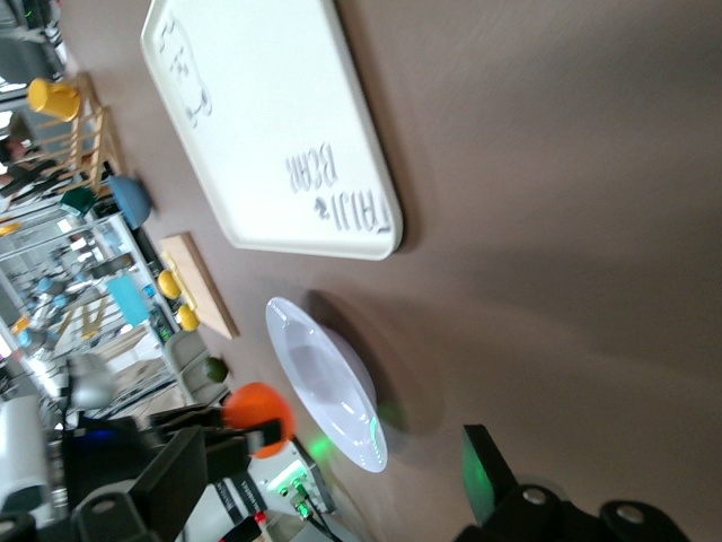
> What's the depth to the surface at (357, 447)?
49.5 cm.
> What's the depth to the surface at (177, 339)?
189.9 cm.
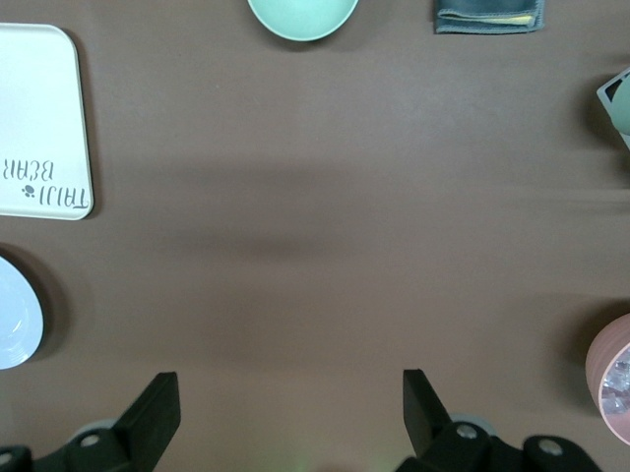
> What's the depth to the surface at (142, 347)?
63.1 cm.
> What's the depth to the surface at (38, 429)?
70.1 cm.
